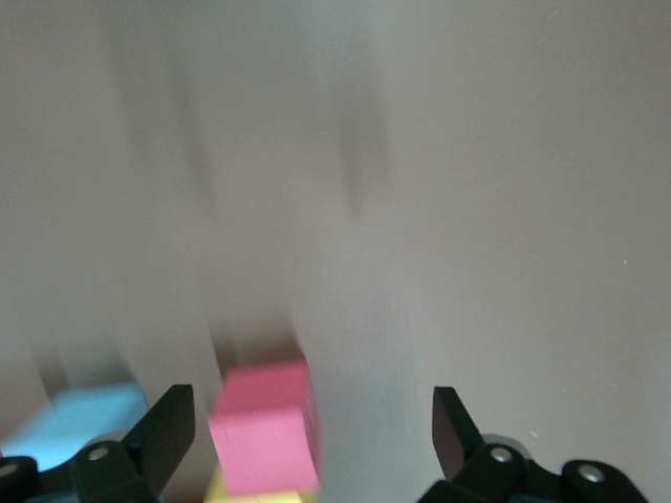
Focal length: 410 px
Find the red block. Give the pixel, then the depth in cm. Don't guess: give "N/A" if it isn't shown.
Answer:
(265,424), 23.8 cm
